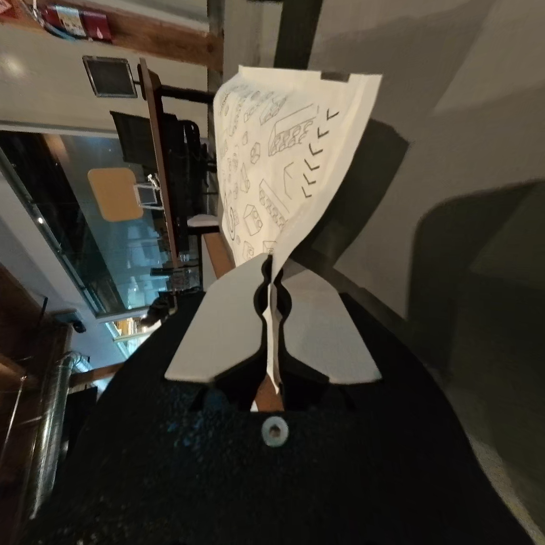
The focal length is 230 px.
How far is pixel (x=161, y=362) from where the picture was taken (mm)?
68 millimeters
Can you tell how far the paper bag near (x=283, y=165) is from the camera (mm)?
117 millimeters
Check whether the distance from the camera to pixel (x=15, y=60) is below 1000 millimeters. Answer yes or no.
no
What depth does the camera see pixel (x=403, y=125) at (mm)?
86 millimeters
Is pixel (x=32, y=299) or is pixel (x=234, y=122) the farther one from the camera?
pixel (x=32, y=299)
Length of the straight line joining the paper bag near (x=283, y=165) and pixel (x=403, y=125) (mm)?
53 millimeters
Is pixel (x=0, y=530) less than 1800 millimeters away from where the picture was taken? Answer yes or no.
no
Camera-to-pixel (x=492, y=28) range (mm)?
61 millimeters
